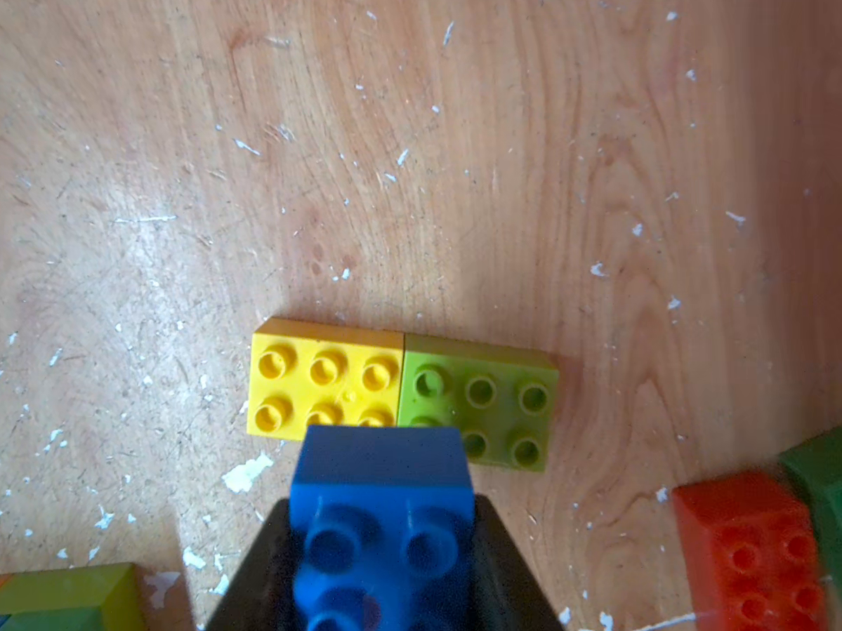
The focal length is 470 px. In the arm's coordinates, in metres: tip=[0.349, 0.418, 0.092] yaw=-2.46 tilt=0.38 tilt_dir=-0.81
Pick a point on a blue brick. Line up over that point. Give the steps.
Blue brick: pixel (380, 573)
Where the gripper would land: (388, 527)
Error right in the picture ≈ -0.001 m
Error up in the picture ≈ 0.006 m, ignoring height (the point only appears below the landing spot because of the viewpoint)
Picture right, in the arm's axes = (cos(yaw), sin(yaw)) = (cos(-2.46), sin(-2.46)) = (-0.777, -0.630)
Picture up, in the arm's axes = (-sin(yaw), cos(yaw)) = (0.630, -0.777)
Move = error right × picture right + error up × picture up = -0.001 × (-0.777, -0.630) + 0.006 × (0.630, -0.777) = (0.005, -0.004) m
Target = tip + move = (0.349, 0.418) + (0.005, -0.004) = (0.354, 0.414) m
Distance to move = √(0.005² + (-0.004)²) = 0.006 m
Lined up before moving (within 0.02 m)? 0.006 < 0.02, so yes
